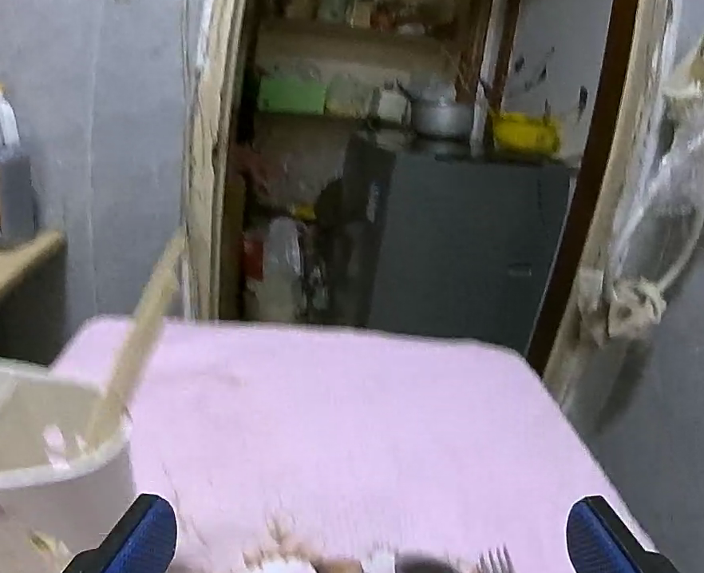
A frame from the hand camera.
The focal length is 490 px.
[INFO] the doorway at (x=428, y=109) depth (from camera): 137.1 cm
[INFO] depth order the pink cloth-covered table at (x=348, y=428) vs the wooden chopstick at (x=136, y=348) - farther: the pink cloth-covered table
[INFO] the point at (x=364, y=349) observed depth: 46.6 cm
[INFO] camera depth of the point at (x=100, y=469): 13.6 cm
